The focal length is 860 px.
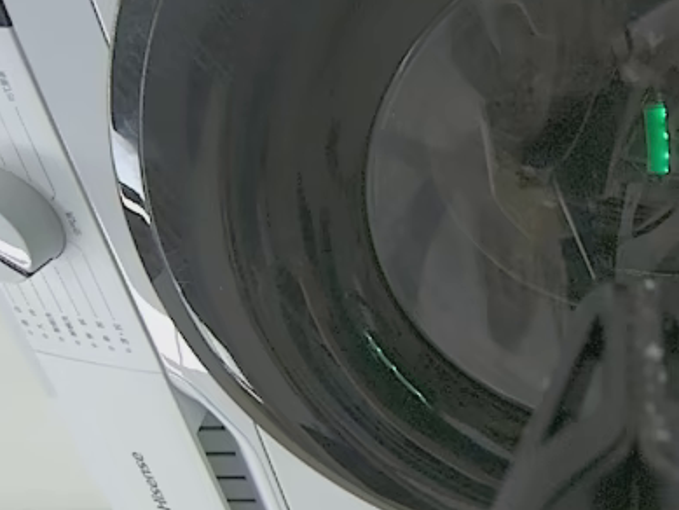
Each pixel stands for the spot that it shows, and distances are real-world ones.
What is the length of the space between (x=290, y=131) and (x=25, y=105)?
0.148 meters

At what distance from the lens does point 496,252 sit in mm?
426

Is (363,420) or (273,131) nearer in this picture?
(273,131)

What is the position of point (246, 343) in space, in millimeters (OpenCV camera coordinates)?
(-40, 40, 425)

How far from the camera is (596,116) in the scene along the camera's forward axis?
379 millimetres

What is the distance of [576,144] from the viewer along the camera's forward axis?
39.1cm

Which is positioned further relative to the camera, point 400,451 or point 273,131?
point 400,451

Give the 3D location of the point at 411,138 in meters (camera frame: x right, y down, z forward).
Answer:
(0.029, -0.048, 0.365)

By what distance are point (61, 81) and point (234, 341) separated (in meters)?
0.135

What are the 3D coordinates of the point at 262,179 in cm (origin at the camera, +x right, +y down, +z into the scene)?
(-2.9, -3.1, 37.0)

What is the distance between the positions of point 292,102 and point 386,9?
0.177 ft

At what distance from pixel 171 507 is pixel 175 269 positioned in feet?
0.740

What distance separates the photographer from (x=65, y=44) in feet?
1.357

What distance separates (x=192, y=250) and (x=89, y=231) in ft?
0.311

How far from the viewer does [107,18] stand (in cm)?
39.8

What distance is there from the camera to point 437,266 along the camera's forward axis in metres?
0.422

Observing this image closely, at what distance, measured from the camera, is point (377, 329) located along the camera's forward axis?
16.72 inches

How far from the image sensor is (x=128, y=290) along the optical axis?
0.486m

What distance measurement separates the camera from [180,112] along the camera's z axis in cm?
35.2

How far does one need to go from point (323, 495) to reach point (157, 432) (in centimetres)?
9.9
